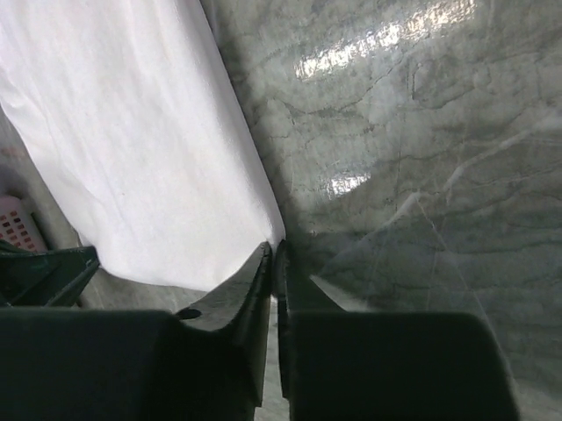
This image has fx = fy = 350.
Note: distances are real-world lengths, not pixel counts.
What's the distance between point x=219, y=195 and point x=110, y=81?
8.3 centimeters

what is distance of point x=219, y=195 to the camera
15.4 centimeters

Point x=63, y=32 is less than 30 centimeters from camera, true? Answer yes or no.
yes

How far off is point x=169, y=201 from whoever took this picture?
18.2 centimeters

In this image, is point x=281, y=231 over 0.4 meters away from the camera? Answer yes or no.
no

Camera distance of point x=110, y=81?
16.9 centimeters

